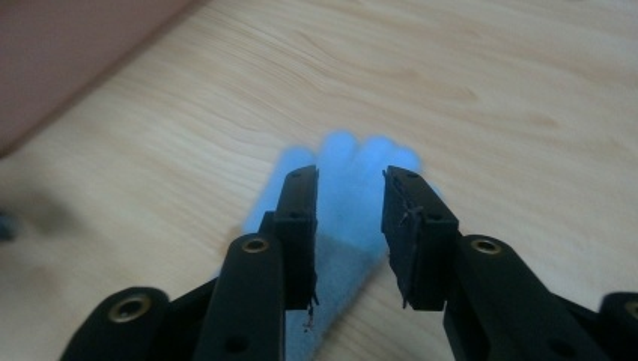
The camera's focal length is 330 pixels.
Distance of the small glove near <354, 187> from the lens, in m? Around 0.182 metres
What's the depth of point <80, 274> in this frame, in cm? Around 16.7 centimetres
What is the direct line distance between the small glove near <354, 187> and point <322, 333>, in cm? Around 7.6 centimetres
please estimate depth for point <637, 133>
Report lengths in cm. Around 19.6 centimetres
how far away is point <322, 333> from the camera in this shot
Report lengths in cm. Around 14.6 centimetres
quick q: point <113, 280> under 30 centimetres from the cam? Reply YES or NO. YES
